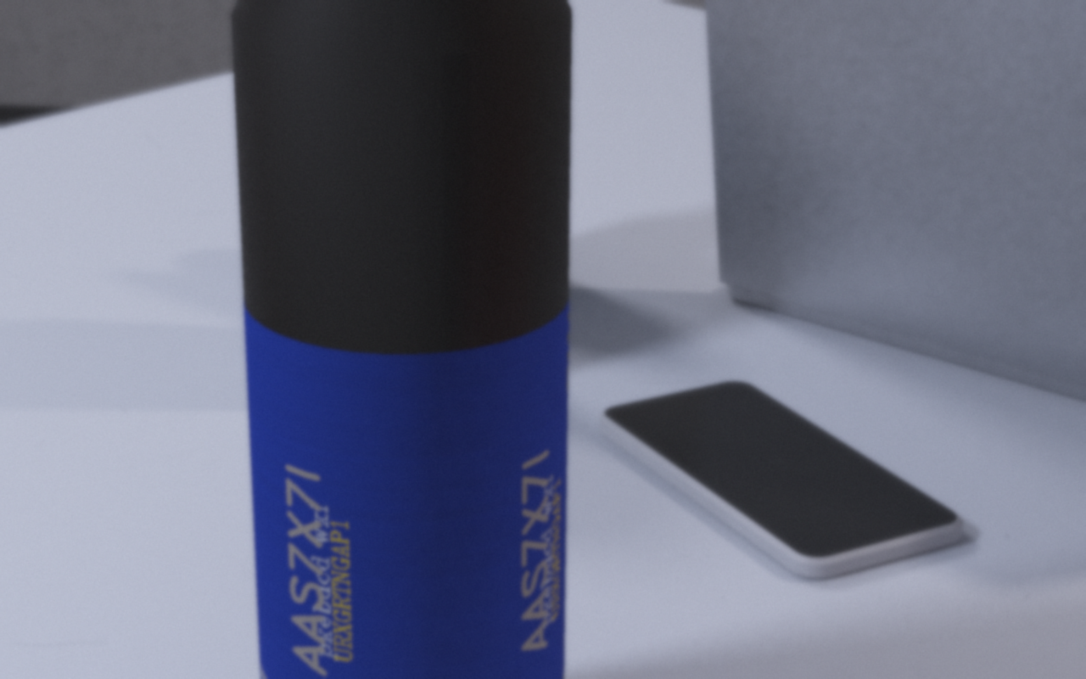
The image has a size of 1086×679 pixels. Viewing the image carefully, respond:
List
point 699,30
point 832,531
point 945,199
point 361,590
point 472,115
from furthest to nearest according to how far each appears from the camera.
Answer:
1. point 699,30
2. point 945,199
3. point 832,531
4. point 361,590
5. point 472,115

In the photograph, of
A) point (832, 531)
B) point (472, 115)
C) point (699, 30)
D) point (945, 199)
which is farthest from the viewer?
point (699, 30)

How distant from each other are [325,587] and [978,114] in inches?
16.26

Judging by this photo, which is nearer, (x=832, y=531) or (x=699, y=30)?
(x=832, y=531)

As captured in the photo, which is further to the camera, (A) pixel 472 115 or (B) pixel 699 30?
(B) pixel 699 30

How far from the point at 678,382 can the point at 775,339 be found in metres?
0.066

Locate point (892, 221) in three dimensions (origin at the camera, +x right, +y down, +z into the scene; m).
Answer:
(0.147, -0.050, 0.961)

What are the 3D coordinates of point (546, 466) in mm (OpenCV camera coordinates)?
(1, 34, 611)

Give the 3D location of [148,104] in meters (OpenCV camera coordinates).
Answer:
(-0.230, -0.137, 1.328)

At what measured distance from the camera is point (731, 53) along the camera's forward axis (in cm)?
97.9

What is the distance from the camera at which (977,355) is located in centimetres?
96.2

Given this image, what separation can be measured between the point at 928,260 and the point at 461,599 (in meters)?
0.411

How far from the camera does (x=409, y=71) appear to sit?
0.547 m

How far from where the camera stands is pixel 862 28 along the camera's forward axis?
92.9 centimetres

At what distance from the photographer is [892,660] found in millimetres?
742

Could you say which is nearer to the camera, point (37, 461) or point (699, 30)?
point (37, 461)

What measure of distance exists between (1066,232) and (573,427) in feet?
0.692

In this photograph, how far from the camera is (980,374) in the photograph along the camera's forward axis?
96.4 cm

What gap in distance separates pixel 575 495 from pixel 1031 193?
224mm

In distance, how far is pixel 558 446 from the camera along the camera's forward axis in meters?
0.616

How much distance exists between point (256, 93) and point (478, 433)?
10.3 centimetres

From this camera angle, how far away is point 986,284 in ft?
3.095

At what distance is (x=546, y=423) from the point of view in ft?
1.988
